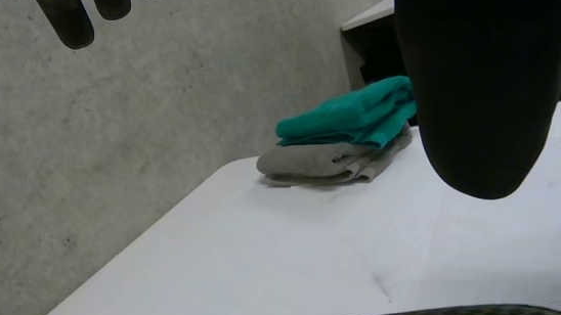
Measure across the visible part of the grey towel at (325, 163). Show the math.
True span ≈ 22.7 cm
Edges: (265, 174), (397, 151)
Span in pixels = √((397 − 265)² + (174 − 151)²) = 134 px
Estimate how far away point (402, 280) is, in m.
0.382
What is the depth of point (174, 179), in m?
0.882
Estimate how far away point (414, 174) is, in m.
0.563
